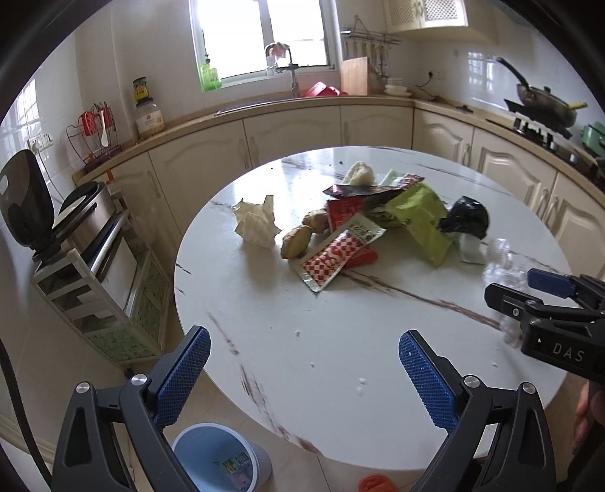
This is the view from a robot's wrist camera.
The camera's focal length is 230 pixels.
Q: distance between the blue bin @ 219,460 and the point at 213,103, in millimeters? If something is missing from the image, reply 'NOT_FOUND'. approx. 1742 millimeters
Would you say the round white marble table @ 340,341 lies more than 140 millimeters from where the camera is? If something is missing from the image, reply 'NOT_FOUND'. yes
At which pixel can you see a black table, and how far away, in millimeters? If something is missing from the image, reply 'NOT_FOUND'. NOT_FOUND
Tell me the distance between the point at 177,234 and the point at 351,156. Report lengths in millimeters. approx. 950 millimeters
